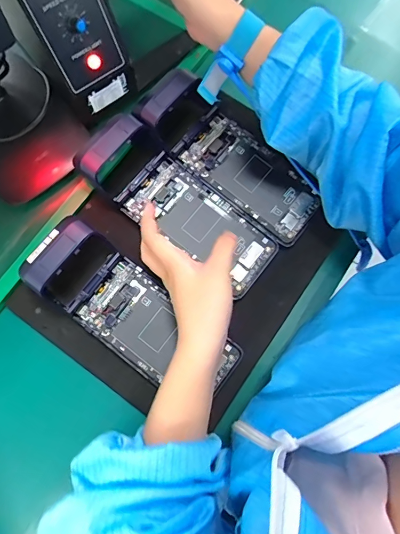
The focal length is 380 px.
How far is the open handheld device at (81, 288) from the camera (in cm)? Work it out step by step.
Edges: (21, 265), (163, 375)
Physical size ≈ 17.3 cm
Size in the image = √((163 - 21)² + (375 - 265)²) = 180 px
Depth = focal length · physical size / size in the image = 380 · 17.3 / 180 = 36.5 cm
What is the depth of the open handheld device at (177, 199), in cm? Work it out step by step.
Edges: (95, 133), (256, 280)
Physical size ≈ 23.2 cm
Size in the image = √((256 - 95)² + (280 - 133)²) = 218 px
Depth = focal length · physical size / size in the image = 380 · 23.2 / 218 = 40.4 cm
